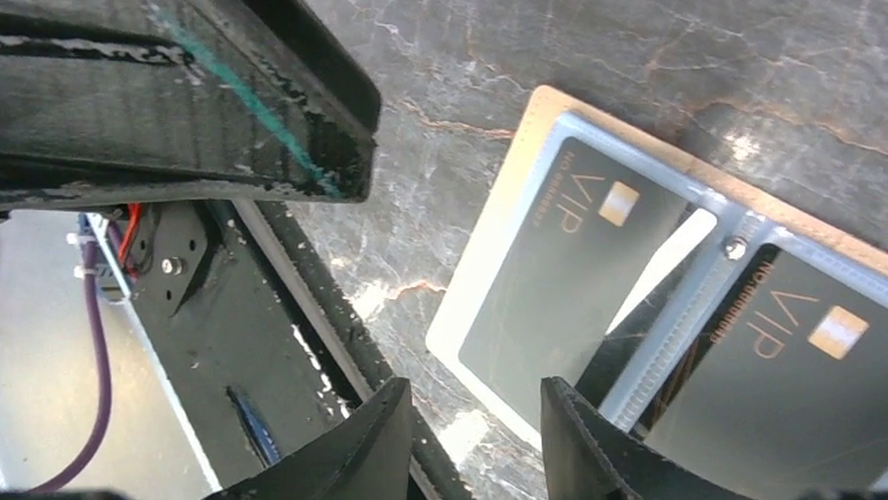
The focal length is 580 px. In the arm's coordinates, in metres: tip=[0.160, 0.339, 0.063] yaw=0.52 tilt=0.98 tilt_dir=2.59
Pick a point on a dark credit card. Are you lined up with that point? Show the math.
Dark credit card: at (810, 383)
Going straight down, the gripper lands at: (565, 366)
Error right in the image ≈ 0.070 m
Error up in the image ≈ 0.001 m
Image right, in the arm's axes = (cos(yaw), sin(yaw)) = (cos(0.52), sin(0.52)) = (0.868, 0.497)
Image up, in the arm's axes = (-sin(yaw), cos(yaw)) = (-0.497, 0.868)
Move = error right × image right + error up × image up = 0.070 × (0.868, 0.497) + 0.001 × (-0.497, 0.868) = (0.060, 0.036) m
Target = tip + move = (0.160, 0.339) + (0.060, 0.036) = (0.220, 0.375) m
Length of the move = √(0.060² + 0.036²) = 0.070 m
Lined up (within 0.02 m)? 0.070 ≥ 0.02, so no
